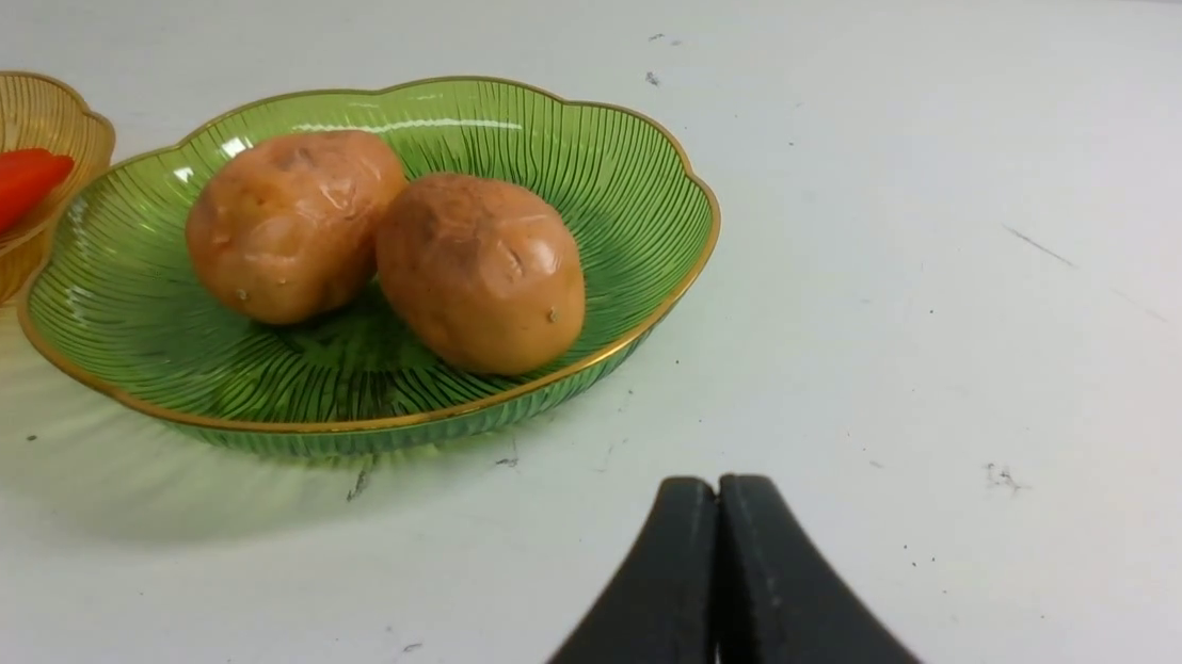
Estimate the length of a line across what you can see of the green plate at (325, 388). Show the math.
Actual size ≈ 23.5 cm
Edge pixels: (20, 305), (718, 233)
Apparent size = √((718 − 20)² + (305 − 233)²) = 702 px
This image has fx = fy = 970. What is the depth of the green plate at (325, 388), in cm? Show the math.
Distance from the camera = focal length × actual size / apparent size = 970 × 23.5 / 702 = 32.5 cm
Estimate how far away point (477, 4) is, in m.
0.672
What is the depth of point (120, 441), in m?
0.323
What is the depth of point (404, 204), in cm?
32.9
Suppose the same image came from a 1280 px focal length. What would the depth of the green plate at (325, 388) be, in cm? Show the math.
Distance from the camera = focal length × actual size / apparent size = 1280 × 23.5 / 702 = 42.8 cm
